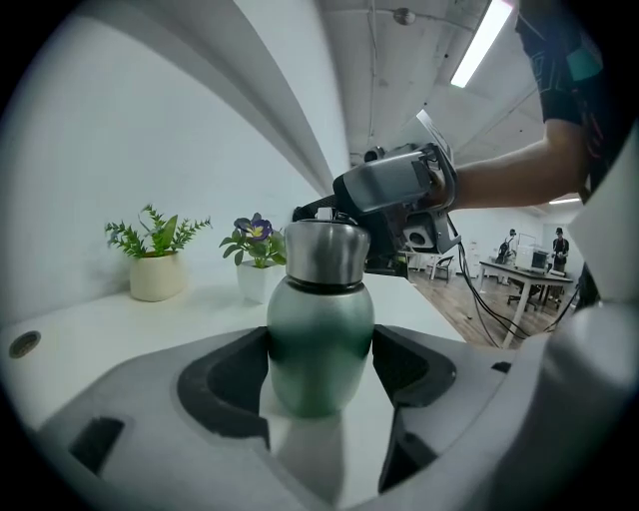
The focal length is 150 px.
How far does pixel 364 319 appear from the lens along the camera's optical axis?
72 mm

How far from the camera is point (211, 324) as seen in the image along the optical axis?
0.170m

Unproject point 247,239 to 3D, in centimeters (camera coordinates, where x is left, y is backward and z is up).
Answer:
(11.0, -21.7, 2.3)

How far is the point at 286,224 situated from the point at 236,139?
1.838 ft

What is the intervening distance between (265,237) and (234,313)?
13.1cm

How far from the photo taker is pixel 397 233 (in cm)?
17.7

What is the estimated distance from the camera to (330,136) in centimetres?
116.4

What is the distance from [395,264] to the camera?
1.323m

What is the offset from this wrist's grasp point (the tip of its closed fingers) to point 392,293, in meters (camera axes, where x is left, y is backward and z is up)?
(-0.173, -0.232, -0.045)

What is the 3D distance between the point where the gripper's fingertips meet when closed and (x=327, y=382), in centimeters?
4.6

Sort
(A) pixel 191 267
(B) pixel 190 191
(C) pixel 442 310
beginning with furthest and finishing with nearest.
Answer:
(C) pixel 442 310 > (A) pixel 191 267 > (B) pixel 190 191

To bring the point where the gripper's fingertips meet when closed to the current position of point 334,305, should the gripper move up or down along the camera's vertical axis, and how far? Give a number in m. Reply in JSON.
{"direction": "up", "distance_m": 0.030}

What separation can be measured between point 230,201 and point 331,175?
1.163 meters

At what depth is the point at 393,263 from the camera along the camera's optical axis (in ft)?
4.321

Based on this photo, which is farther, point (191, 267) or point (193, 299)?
point (191, 267)

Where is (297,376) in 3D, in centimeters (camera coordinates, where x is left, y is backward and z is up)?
(1.2, -6.8, -6.7)

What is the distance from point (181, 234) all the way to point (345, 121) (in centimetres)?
325.6

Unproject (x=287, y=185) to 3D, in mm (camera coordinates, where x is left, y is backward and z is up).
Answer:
(197, -867, 424)

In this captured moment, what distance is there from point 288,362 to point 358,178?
10.5 centimetres

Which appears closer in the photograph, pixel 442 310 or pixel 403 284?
pixel 403 284

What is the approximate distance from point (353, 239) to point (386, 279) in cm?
44.4

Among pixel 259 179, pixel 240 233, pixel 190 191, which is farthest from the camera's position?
pixel 259 179

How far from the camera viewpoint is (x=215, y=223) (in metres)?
0.423

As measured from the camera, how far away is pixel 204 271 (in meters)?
0.376

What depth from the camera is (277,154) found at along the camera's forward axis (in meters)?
0.699

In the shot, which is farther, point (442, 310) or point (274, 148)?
point (442, 310)

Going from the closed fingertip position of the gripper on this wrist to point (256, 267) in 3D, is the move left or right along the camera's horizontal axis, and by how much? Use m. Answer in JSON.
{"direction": "left", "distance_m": 0.111}
